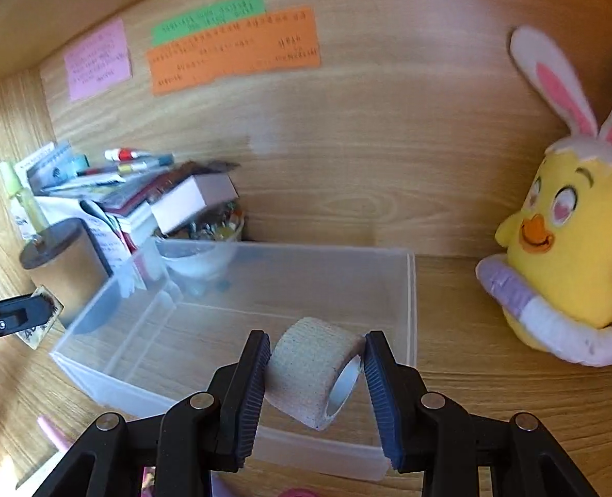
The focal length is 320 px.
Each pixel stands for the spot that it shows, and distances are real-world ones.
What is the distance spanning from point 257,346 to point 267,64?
0.279 meters

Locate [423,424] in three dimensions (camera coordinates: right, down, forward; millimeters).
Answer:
(29, 44, 67)

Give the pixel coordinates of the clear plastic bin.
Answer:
(403, 323)

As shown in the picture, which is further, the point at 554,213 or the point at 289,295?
the point at 289,295

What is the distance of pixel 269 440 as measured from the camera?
0.448 feet

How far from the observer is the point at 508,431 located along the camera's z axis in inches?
2.34

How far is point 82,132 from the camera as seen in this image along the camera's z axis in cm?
38.5

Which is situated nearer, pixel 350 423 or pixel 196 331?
pixel 350 423

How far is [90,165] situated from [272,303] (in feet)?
1.257

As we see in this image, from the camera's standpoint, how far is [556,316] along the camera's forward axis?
0.511 feet

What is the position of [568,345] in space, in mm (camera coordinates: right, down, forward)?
(166, 59, 144)

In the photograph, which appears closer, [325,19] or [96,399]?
[96,399]

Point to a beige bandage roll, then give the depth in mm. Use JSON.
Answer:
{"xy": [315, 377], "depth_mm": 104}

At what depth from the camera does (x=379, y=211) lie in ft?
1.110

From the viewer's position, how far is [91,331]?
0.721 ft

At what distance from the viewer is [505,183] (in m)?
0.274

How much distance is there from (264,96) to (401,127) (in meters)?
0.141

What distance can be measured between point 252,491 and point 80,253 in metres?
0.280

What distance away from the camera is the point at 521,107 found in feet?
0.744
